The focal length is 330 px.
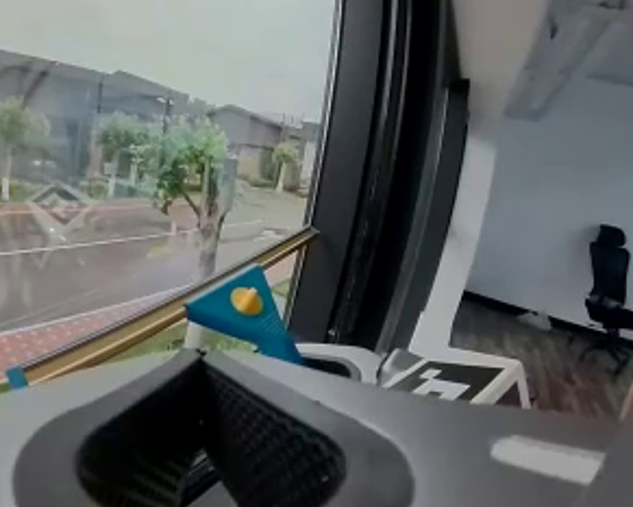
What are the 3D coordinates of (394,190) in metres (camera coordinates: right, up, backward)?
(0.097, 0.074, -0.415)

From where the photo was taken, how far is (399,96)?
370mm

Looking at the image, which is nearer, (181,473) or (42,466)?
(42,466)

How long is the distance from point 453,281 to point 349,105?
9.012 ft

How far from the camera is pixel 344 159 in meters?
0.398

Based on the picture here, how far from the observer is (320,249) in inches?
17.05

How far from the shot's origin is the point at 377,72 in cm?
36.3

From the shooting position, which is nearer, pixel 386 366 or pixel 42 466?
pixel 42 466

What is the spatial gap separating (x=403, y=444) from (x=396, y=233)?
1.241 feet

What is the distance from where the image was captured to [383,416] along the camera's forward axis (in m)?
0.079

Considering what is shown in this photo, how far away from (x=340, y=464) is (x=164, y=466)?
0.054m

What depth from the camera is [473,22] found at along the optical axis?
1.064 meters

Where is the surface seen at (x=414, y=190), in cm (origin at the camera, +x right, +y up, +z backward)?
(12.2, 7.4, -41.9)

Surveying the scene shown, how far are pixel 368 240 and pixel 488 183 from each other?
106.78 inches

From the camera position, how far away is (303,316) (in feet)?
1.504

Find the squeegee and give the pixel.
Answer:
(236, 301)

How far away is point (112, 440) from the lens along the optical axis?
62mm

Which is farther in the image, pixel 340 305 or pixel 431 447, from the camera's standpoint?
pixel 340 305
